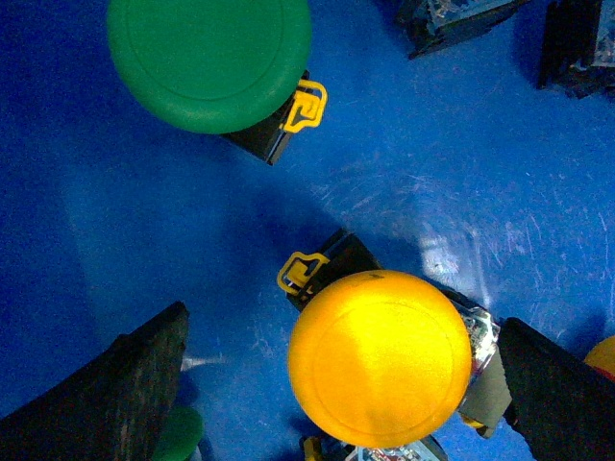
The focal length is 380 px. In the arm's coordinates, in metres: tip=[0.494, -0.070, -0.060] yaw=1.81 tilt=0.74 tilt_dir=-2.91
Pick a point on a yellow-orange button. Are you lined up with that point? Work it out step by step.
Yellow-orange button: pixel (379, 357)
Spot straight below the gripper: (340, 316)
Offset right in the image ~ 0.005 m
Offset up in the image ~ -0.008 m
Image right, in the arm's axes = (cos(yaw), sin(yaw)) = (cos(1.81), sin(1.81)) = (-0.237, 0.972)
Image up, in the arm's axes = (-sin(yaw), cos(yaw)) = (-0.972, -0.237)
Move = offset right * image right + offset up * image up = 0.005 * (-0.237, 0.972) + (-0.008) * (-0.972, -0.237) = (0.007, 0.007) m
Target = tip + move = (0.494, -0.070) + (0.007, 0.007) = (0.501, -0.063) m
Length of the move = sqrt(0.007**2 + 0.007**2) = 0.010 m
Lined up (within 0.02 m)? 0.010 < 0.02, so yes
